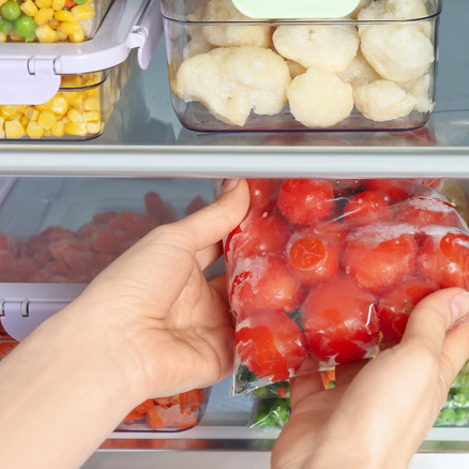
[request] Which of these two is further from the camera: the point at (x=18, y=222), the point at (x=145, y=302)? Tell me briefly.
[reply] I'd go with the point at (x=18, y=222).
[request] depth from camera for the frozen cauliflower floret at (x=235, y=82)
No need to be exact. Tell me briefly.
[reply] Close to 83 cm.
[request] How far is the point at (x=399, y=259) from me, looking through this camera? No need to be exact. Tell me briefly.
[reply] About 86 cm.
